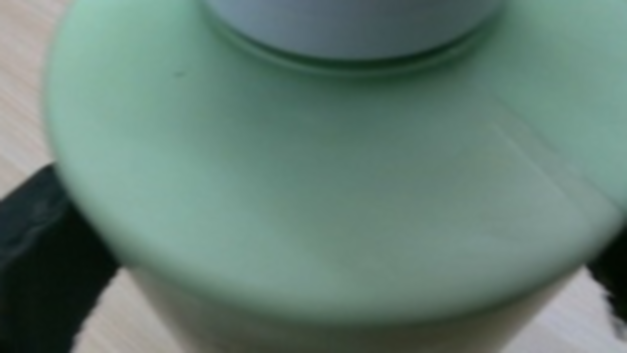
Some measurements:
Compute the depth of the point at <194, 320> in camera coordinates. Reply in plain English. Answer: Somewhere near 6.5 cm.
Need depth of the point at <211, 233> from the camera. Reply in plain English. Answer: 5.7 cm from the camera.
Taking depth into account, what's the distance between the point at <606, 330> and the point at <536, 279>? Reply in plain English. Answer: The distance is about 20.8 cm.
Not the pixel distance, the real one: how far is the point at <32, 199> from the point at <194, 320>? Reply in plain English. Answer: Close to 2.9 cm.
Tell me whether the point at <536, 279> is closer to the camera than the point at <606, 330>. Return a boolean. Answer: true
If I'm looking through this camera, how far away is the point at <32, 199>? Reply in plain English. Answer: Its depth is about 7.2 cm.
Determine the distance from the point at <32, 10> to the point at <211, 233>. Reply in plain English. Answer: That's roughly 36.3 cm.
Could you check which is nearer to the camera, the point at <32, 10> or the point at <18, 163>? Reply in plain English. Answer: Going with the point at <18, 163>.
